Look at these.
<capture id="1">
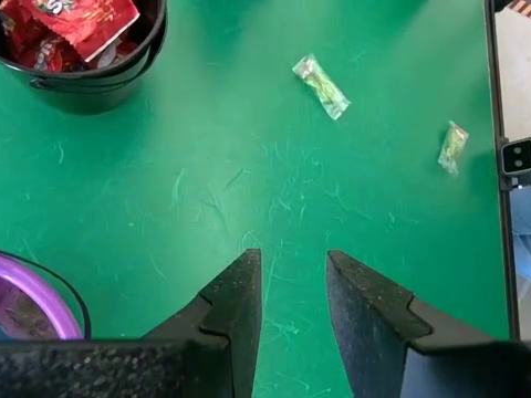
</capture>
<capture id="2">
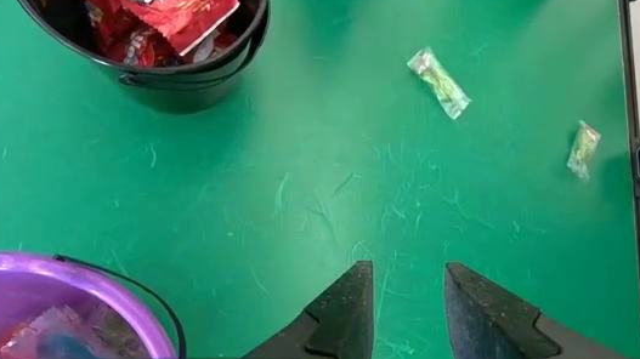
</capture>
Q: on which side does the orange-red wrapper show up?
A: left
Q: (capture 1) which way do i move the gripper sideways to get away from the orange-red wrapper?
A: right
